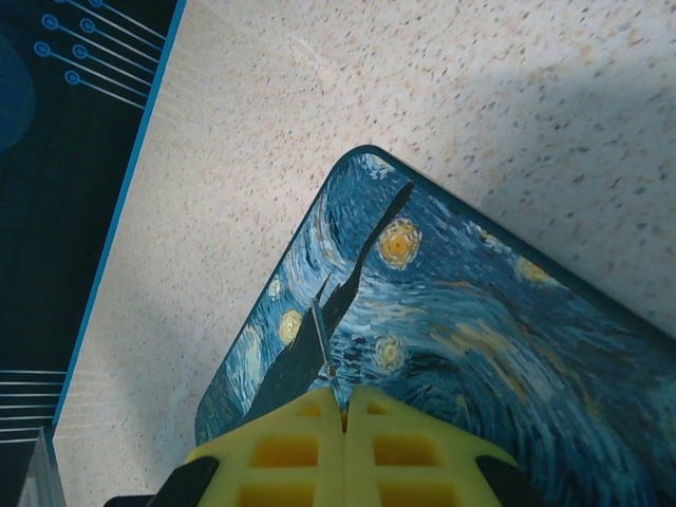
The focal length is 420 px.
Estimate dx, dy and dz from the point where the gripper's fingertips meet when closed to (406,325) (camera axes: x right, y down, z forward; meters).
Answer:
(0.014, -0.018, 0.005)

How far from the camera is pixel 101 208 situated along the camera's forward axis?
2.056 ft

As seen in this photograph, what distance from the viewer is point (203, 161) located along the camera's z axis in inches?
15.76

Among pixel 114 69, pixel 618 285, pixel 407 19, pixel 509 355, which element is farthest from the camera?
pixel 114 69

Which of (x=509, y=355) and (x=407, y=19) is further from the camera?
(x=407, y=19)

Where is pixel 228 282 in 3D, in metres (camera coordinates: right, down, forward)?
(-0.084, 0.019, 0.315)

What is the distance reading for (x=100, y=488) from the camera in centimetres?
41.4

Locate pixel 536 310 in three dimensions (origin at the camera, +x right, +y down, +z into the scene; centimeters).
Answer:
(3.9, 1.0, 8.1)

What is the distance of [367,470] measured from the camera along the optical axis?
0.061m

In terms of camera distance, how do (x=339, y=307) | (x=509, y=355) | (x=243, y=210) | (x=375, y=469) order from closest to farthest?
(x=375, y=469) < (x=509, y=355) < (x=339, y=307) < (x=243, y=210)

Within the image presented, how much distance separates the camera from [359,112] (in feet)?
0.807

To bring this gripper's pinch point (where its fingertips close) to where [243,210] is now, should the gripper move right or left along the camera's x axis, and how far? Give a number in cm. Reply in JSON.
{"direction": "left", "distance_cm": 7.6}

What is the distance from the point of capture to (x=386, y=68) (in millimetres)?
237

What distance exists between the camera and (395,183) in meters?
0.107

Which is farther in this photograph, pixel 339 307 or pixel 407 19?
pixel 407 19

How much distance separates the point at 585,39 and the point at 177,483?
0.634 feet

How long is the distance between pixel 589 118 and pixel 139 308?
432 mm

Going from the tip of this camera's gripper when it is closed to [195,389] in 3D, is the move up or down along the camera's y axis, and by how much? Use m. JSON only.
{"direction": "down", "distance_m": 0.066}

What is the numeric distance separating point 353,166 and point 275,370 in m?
0.065

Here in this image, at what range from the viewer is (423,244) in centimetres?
9.8

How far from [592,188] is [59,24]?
0.677m

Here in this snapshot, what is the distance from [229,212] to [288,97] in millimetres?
102

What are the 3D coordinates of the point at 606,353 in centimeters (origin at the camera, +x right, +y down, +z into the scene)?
(4.8, 1.7, 7.3)

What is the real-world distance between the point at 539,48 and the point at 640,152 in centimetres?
6.5

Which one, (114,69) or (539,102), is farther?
(114,69)

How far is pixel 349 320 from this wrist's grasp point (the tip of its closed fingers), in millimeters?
24

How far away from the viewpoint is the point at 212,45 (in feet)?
1.482
